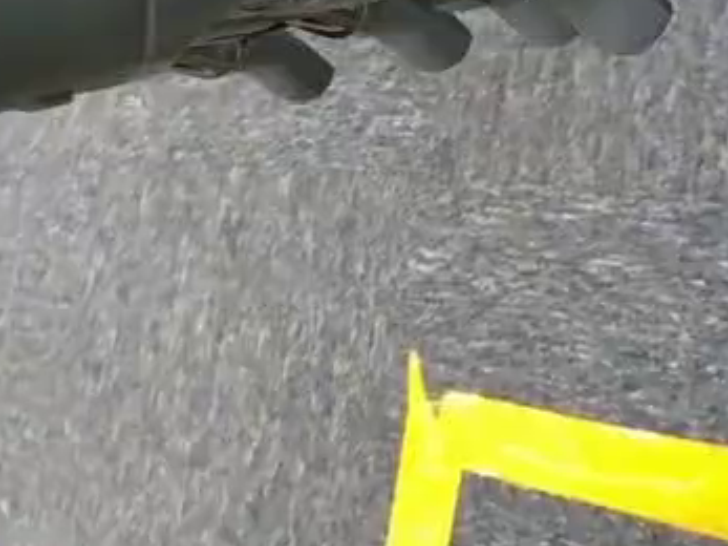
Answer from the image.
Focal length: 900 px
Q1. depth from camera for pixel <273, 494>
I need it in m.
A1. about 0.885 m

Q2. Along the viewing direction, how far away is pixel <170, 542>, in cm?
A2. about 97.2 cm

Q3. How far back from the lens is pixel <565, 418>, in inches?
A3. about 27.4 in

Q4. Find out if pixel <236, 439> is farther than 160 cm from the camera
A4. no

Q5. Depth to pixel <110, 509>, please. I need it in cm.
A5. about 104.3 cm

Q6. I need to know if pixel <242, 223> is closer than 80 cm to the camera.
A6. no

